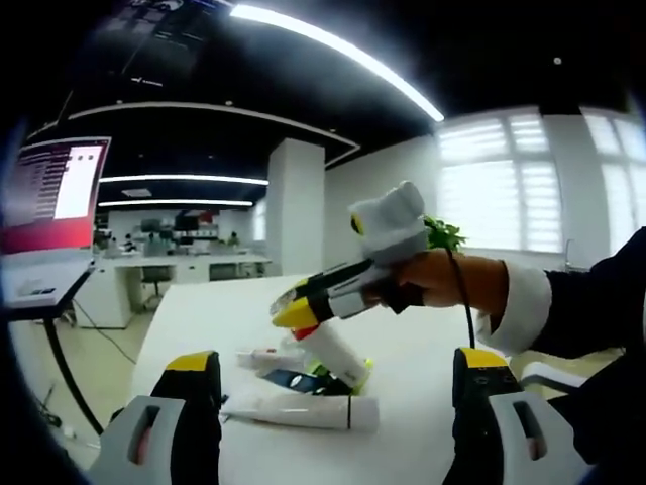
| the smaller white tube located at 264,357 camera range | 30.4 cm |
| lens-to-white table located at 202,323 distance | 45.9 cm |
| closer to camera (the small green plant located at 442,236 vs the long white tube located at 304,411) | the long white tube |
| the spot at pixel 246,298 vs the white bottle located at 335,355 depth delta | 49.6 cm |
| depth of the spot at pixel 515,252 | 173.0 cm |
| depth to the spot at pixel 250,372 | 29.2 cm |
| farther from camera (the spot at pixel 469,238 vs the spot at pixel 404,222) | the spot at pixel 469,238 |
